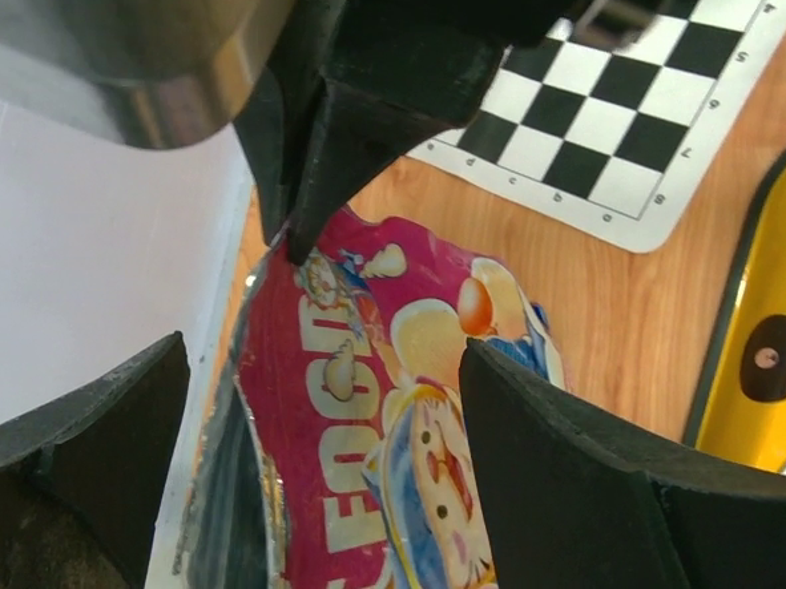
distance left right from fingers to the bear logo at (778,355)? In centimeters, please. 25.3 centimeters to the right
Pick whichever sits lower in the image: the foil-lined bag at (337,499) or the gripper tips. the foil-lined bag at (337,499)
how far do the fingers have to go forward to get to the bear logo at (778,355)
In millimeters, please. 86 millimeters
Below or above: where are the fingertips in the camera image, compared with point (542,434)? above
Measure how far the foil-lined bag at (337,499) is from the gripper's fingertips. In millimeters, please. 51 millimeters
